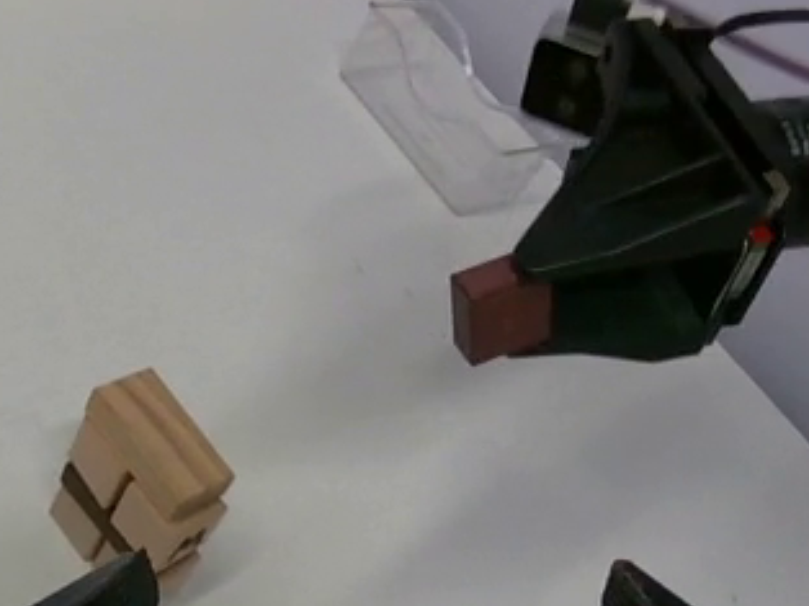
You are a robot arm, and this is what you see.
[INFO] width of the dark reddish-brown cube at (503, 313) in scene: 1.3 inches
[INFO] the dark reddish-brown cube at (503, 313) depth estimate: 12.5 inches
